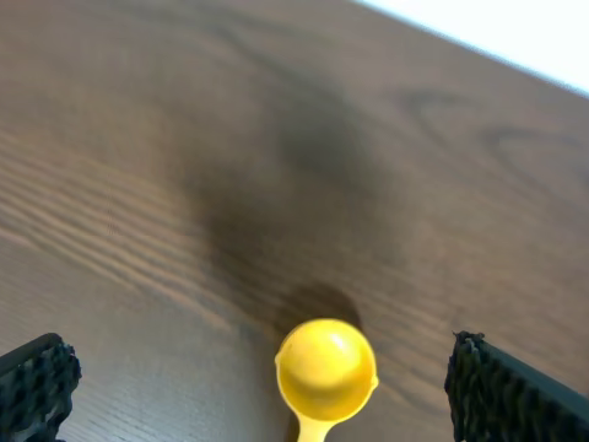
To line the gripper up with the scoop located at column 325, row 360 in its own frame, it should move 0.041 meters right and 0.133 meters down.
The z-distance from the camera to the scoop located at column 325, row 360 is 0.272 meters.
